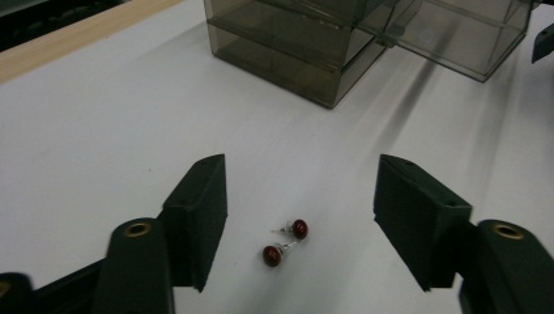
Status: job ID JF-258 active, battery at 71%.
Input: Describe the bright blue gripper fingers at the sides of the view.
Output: The gripper fingers are not bright blue; they are black or very dark.
Input: What's the distance to the spot at (418, 223) from the camera position?
Output: Approximately 0.076 metres
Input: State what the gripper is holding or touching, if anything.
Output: The gripper is open and isn't holding or touching anything.
Input: Next, the distance between the box @ (294, 39) and the spot at (353, 58).
Output: Approximately 0.047 metres
Input: Quick check: how far is the spot at (320, 52) from the spot at (413, 72)?
Output: Approximately 0.122 metres
Input: the spot at (320, 160) vs the spot at (413, 72), which is further away
Output: The spot at (413, 72)
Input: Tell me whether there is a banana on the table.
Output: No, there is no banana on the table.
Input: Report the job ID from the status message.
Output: JF-258
